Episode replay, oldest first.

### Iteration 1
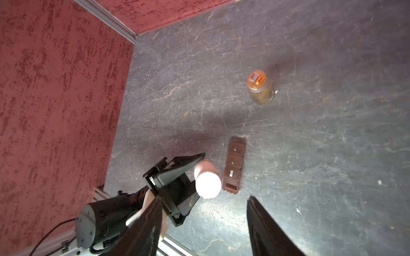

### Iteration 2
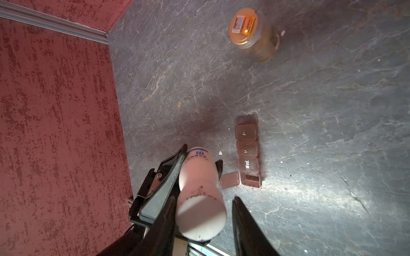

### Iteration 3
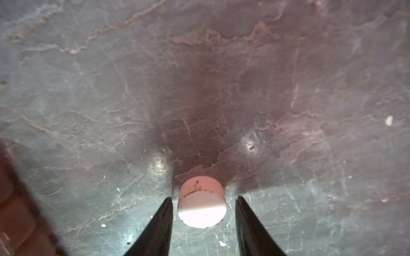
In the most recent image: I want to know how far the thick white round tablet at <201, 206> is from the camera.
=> 8.5 centimetres
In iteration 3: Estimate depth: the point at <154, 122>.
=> 8.3 centimetres
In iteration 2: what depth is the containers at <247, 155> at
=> 27.1 centimetres
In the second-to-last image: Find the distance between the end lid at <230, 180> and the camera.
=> 28.2 centimetres
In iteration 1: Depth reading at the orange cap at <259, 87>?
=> 28.2 centimetres
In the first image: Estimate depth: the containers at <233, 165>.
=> 35.4 centimetres
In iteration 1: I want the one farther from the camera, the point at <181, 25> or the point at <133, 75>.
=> the point at <133, 75>
